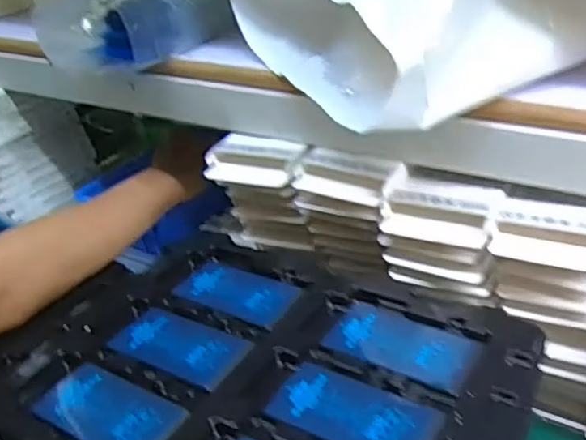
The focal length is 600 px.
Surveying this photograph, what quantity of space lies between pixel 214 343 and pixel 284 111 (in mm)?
229

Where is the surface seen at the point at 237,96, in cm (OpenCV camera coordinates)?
(-4.6, -10.1, 53.3)

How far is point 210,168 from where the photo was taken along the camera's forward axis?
0.533 metres

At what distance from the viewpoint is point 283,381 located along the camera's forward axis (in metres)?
0.329

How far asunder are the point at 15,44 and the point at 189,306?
0.556 metres

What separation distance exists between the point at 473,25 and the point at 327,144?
0.154 meters

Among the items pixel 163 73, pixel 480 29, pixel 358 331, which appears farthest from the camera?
pixel 163 73

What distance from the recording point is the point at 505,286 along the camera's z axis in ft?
1.416

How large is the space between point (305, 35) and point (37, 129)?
1.461 ft

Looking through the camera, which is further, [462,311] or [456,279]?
[456,279]

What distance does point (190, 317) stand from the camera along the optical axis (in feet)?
1.279

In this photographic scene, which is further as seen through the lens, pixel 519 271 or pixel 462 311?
pixel 519 271

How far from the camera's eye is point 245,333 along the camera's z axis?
37.6 cm

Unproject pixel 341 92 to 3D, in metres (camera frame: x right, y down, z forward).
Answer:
(0.035, -0.087, 0.442)

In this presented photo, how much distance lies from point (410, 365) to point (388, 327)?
3.5cm

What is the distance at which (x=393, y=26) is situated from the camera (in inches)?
14.25

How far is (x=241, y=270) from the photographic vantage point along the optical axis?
436 mm

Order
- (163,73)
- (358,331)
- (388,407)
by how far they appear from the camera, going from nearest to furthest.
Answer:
1. (388,407)
2. (358,331)
3. (163,73)

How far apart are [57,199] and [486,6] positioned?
0.638 m

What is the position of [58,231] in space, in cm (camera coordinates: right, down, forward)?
(-19.5, 1.2, 51.7)

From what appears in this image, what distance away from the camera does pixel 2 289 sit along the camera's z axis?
1.554 ft

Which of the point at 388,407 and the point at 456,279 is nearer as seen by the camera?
the point at 388,407

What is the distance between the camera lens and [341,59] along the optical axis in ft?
1.612
